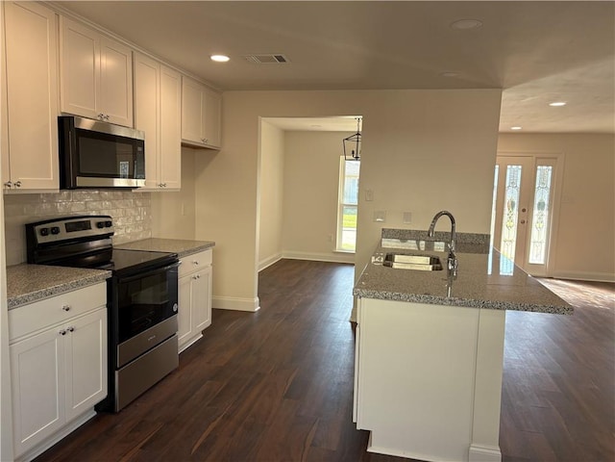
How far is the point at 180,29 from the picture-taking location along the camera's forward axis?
2768 mm

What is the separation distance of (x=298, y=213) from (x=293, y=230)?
337 mm

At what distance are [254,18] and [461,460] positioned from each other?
2.62 metres

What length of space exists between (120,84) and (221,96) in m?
1.71

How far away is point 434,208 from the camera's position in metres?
4.33

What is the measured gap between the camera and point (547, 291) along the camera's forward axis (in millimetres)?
2270

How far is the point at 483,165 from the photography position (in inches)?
166

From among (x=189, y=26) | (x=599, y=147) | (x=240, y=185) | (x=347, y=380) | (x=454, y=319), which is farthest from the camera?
(x=599, y=147)

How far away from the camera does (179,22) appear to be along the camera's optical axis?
8.71ft

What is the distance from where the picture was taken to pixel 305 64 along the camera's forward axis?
345cm

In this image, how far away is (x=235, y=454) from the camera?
2311 mm

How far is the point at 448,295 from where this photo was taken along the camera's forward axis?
2170 millimetres

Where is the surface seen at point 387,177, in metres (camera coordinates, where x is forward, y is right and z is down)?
(4.42, 0.79, -0.53)

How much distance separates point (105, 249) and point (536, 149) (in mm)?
6631

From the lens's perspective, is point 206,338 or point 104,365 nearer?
point 104,365

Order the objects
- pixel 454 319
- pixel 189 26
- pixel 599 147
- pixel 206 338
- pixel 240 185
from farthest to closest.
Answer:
1. pixel 599 147
2. pixel 240 185
3. pixel 206 338
4. pixel 189 26
5. pixel 454 319

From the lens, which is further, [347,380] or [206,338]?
[206,338]

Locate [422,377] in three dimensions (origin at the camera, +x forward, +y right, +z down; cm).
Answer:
(228, 59, 75)

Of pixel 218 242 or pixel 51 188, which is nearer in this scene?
pixel 51 188

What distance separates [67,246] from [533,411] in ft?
10.5

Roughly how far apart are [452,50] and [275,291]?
12.2ft

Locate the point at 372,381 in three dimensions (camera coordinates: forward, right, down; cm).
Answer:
(234, 34, 79)

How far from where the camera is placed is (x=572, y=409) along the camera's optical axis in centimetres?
291
